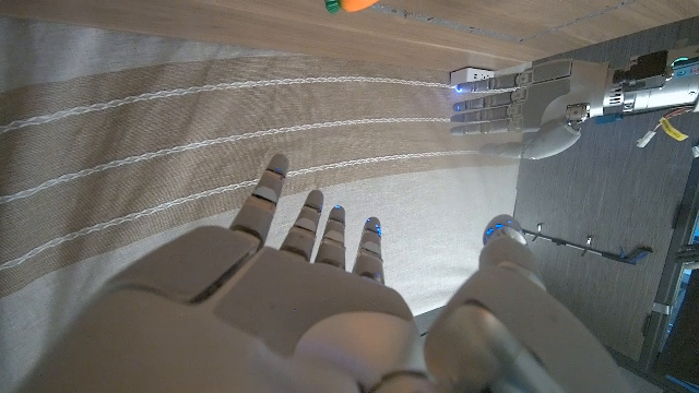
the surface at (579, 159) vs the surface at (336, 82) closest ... the surface at (336, 82)
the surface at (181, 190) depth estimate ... 56.8 centimeters
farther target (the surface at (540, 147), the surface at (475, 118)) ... the surface at (475, 118)
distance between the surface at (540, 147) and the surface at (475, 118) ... 10.9 centimeters
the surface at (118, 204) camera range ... 52.3 centimeters
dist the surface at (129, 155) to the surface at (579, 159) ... 235.4 centimeters
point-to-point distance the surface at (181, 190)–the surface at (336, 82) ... 46.2 centimeters
